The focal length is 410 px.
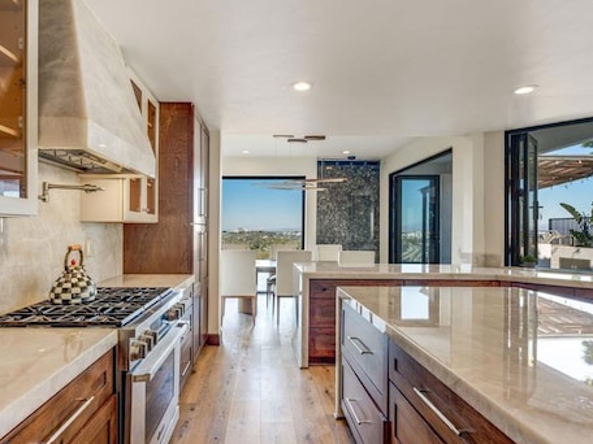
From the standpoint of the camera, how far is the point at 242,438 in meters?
2.42

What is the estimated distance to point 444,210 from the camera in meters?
6.63

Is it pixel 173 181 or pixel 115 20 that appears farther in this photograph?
pixel 173 181

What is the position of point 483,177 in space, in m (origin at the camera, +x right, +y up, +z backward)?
(2.05, 0.50, -4.77)

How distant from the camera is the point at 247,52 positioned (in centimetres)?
246

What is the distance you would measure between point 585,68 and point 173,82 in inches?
109

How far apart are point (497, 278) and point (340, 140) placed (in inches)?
136

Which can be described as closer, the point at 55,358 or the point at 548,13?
the point at 55,358

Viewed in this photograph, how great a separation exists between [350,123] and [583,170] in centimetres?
223

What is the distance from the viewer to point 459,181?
5.18 metres

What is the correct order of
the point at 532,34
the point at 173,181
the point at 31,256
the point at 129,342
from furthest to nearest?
the point at 173,181 > the point at 532,34 > the point at 31,256 > the point at 129,342

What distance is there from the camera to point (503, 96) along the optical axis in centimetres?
346

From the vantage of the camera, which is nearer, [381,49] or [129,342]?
[129,342]

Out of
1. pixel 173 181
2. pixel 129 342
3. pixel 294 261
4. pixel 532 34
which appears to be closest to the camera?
pixel 129 342

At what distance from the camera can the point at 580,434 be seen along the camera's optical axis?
73 cm

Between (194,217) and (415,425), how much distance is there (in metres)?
2.50

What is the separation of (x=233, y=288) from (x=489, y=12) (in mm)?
4215

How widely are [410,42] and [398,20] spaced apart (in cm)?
30

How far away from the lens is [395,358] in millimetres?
1588

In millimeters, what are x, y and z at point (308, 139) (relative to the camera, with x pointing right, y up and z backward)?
(145, 1068, -5368)

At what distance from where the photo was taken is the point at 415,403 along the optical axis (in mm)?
1400

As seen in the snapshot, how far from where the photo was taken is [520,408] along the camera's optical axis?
83cm

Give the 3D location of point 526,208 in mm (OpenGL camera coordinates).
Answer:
(2443, 144, -4645)
